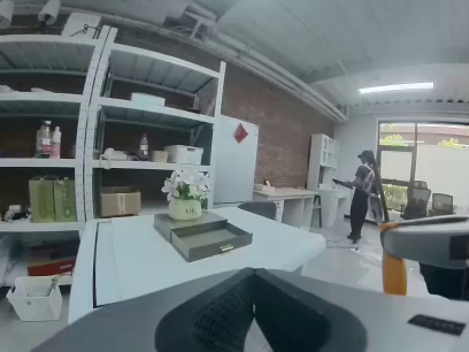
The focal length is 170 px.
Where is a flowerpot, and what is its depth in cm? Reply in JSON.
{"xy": [182, 209], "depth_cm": 60.0}
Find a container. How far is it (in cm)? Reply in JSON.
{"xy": [179, 154], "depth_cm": 130.5}
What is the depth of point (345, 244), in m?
2.570
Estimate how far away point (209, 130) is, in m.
1.521
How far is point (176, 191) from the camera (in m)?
0.572
